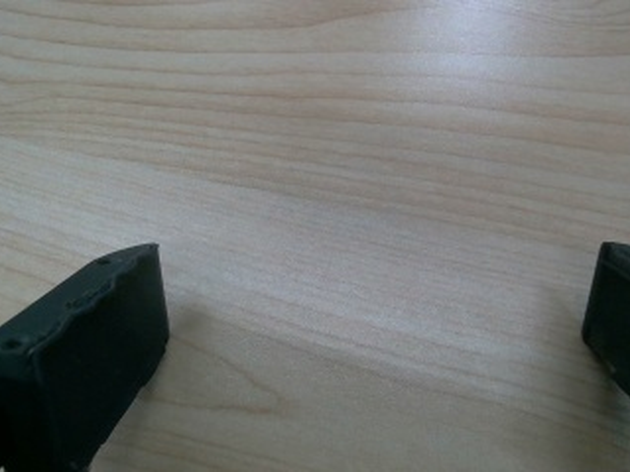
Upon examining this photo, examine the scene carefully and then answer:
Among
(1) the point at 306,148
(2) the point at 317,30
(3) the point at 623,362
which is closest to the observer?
(3) the point at 623,362

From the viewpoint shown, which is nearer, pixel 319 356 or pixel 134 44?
pixel 319 356

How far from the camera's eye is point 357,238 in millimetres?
107

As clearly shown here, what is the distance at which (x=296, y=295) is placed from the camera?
10.2 centimetres

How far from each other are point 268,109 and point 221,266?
5.0cm

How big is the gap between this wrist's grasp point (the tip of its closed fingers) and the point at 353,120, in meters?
0.04

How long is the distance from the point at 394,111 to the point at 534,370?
0.257 feet

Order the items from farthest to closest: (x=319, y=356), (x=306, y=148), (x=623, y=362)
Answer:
(x=306, y=148) > (x=319, y=356) > (x=623, y=362)

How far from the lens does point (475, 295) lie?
3.90 inches

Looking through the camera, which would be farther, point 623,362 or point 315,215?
point 315,215

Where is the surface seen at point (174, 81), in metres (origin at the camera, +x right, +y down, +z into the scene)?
(-0.043, -0.047, 0.133)

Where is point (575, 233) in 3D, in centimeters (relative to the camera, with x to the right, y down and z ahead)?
(6.6, -0.1, 10.4)

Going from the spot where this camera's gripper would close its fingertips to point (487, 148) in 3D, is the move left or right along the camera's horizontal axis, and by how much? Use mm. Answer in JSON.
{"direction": "right", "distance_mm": 33}

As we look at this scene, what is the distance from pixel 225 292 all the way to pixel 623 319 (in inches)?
3.24

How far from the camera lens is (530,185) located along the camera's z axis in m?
0.11

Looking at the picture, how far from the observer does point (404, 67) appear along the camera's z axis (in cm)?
13.2

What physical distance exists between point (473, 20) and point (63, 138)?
13.3cm

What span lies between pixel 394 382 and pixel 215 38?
4.68 inches

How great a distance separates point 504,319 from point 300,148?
0.07 m

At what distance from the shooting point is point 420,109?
4.89 inches

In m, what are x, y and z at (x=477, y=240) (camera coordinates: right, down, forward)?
(0.041, 0.001, 0.105)

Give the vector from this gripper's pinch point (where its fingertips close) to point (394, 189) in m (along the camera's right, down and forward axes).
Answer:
(0.006, -0.019, 0.001)

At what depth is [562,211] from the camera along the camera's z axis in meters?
0.11

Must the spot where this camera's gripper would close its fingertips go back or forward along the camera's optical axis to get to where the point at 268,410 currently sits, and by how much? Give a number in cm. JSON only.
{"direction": "back", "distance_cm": 2.0}

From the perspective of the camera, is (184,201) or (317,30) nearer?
(184,201)

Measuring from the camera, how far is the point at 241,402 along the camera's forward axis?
3.63 inches

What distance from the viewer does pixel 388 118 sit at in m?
0.12
